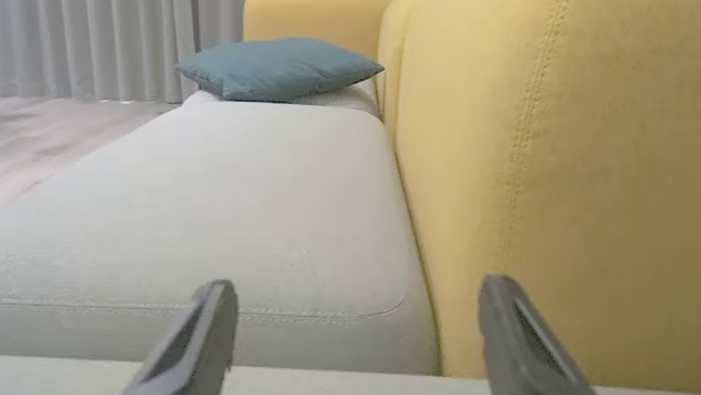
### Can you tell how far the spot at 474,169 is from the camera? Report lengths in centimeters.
52.6 cm

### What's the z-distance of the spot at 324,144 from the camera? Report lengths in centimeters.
112.6 cm

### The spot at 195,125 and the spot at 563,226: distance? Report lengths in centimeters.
93.7 cm

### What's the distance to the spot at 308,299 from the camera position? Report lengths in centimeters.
57.5 cm

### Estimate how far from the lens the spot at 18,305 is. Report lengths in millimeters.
556 mm

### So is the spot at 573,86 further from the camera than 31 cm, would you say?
yep

